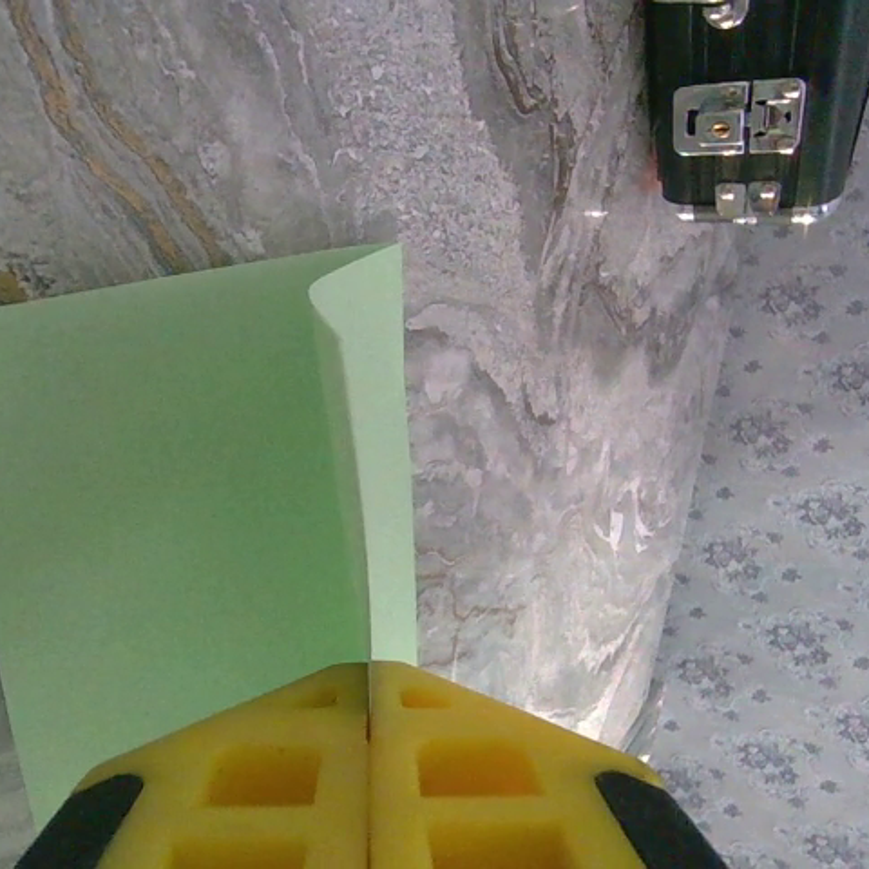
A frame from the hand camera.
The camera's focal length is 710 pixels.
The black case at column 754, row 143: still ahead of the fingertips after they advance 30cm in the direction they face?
nope

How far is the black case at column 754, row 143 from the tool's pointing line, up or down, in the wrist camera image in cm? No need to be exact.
6cm up

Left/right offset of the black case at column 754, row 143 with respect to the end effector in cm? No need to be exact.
14cm to the right

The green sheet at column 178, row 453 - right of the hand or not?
nope

